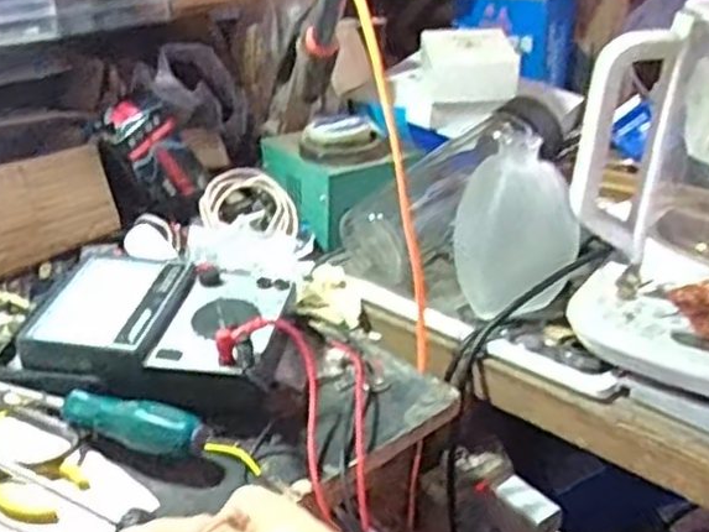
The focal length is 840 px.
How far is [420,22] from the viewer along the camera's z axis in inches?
45.84

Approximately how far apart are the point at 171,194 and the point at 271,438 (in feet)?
0.916

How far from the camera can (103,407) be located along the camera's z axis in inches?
19.77

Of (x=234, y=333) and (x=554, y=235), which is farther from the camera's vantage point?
(x=554, y=235)

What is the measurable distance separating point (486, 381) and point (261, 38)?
42.9 cm

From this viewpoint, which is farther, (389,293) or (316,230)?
(316,230)

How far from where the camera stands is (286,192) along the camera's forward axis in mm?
756

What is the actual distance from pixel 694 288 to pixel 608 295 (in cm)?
7.0

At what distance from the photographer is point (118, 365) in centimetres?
52.1

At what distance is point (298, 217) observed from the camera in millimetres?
753

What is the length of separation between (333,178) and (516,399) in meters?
0.237

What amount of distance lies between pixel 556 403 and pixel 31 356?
34.0 cm

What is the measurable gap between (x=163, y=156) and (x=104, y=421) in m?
0.280

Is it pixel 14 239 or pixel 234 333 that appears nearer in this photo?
pixel 234 333

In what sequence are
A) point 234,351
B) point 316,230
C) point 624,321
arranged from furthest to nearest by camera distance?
point 316,230 → point 624,321 → point 234,351

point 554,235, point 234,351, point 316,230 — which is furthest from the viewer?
point 316,230

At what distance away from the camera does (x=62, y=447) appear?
512mm

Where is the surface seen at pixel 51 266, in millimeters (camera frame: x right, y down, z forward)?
(-246, 1, 671)

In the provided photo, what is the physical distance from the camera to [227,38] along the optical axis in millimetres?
861

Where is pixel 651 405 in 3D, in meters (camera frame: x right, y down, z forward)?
(0.181, 0.085, 0.531)

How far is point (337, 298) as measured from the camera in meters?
0.672

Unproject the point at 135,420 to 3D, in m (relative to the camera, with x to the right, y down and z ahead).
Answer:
(-0.129, 0.091, 0.492)

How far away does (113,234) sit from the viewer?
2.332 ft
